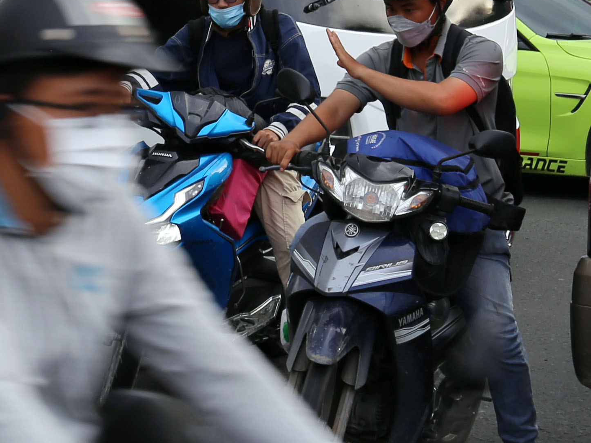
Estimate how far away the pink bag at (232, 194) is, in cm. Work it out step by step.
Opposite edges: (254, 166), (220, 229)
True size ≈ 27.0 cm
Size in pixels = √((254 - 220)² + (229 - 166)²) = 72 px
Focal length ≈ 1420 px
Depth = focal length × true size / size in pixels = 1420 × 27.0 / 72 = 532.5 cm
